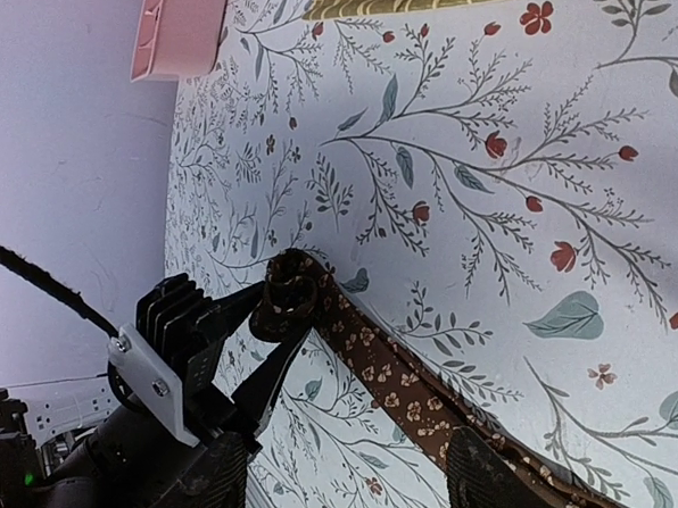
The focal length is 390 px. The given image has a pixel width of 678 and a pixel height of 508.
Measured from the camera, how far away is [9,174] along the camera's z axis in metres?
0.50

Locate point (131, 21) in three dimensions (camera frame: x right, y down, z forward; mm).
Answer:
(-374, -417, 542)

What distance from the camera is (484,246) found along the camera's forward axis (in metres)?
0.16

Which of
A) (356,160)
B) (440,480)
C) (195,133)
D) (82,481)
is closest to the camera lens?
(82,481)

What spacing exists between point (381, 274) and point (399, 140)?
7.5cm

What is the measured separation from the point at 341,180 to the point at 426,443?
0.16 meters

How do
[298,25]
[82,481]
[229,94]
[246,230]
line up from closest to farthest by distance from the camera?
[82,481] → [298,25] → [246,230] → [229,94]

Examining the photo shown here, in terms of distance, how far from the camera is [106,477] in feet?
0.52

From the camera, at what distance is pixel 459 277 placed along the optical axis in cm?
17.7

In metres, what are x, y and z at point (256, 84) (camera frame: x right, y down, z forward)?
(-0.078, -0.159, 0.336)

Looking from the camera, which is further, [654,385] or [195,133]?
[195,133]

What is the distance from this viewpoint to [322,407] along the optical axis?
279mm

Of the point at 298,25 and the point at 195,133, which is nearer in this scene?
the point at 298,25

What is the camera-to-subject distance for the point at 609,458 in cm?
11.5

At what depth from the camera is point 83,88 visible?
0.54 meters

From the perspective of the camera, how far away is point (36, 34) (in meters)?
0.45

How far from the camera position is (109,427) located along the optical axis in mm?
177

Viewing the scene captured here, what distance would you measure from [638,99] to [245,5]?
396 millimetres

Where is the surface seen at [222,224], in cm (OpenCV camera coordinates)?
(-12.9, -3.3, 41.7)

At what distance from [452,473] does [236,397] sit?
0.14 metres

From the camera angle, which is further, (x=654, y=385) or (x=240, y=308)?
(x=240, y=308)

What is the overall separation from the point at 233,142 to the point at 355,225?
0.705ft

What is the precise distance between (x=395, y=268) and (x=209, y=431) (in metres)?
0.13
